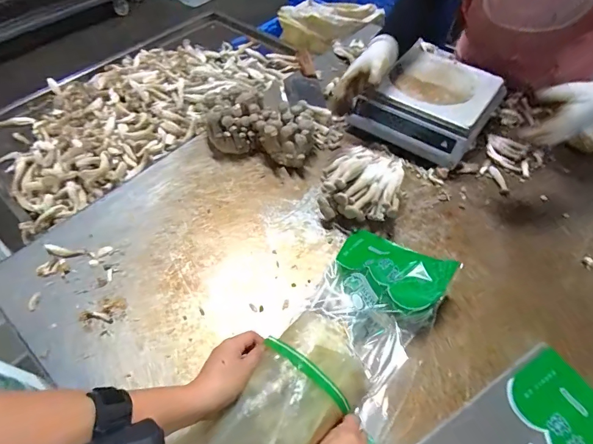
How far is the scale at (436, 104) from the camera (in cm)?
82.2
